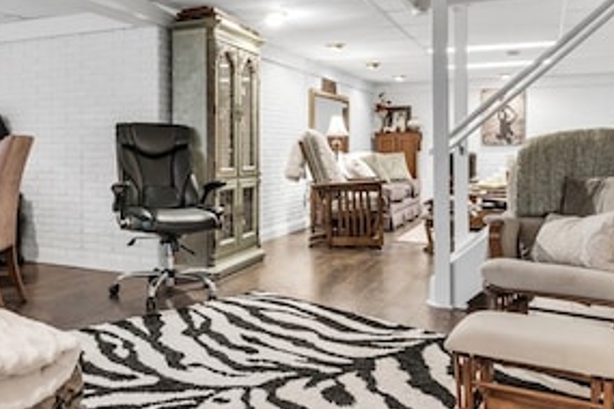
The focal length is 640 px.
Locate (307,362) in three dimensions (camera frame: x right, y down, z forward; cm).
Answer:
(-2, 73, 311)

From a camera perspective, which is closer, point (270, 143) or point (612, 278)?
point (612, 278)

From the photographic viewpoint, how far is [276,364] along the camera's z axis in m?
3.06

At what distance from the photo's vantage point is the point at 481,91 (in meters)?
11.3

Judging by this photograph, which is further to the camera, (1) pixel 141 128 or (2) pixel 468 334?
(1) pixel 141 128

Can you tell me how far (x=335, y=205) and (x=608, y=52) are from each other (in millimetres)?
3914

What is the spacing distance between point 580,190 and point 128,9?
3.14 metres

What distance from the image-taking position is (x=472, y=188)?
7.44m

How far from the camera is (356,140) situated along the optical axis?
10.6 metres

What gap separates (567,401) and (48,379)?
172 centimetres

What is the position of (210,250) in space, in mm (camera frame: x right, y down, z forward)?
(-793, 360, 5076)

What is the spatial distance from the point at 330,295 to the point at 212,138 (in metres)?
1.52

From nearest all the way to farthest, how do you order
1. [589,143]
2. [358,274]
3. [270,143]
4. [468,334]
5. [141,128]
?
[468,334], [589,143], [141,128], [358,274], [270,143]

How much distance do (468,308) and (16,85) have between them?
429 centimetres

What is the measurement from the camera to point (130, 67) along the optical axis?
5.09 meters

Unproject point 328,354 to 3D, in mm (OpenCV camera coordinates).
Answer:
(77, 714, 3256)

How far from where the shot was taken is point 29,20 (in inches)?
211

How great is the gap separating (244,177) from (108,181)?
118 centimetres

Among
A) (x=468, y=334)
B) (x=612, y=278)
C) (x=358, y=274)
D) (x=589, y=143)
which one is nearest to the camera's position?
(x=468, y=334)

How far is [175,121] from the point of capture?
5.11 m

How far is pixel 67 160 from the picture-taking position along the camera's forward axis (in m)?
5.42

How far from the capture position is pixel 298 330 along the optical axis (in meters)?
3.64

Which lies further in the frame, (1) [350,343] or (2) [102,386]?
(1) [350,343]
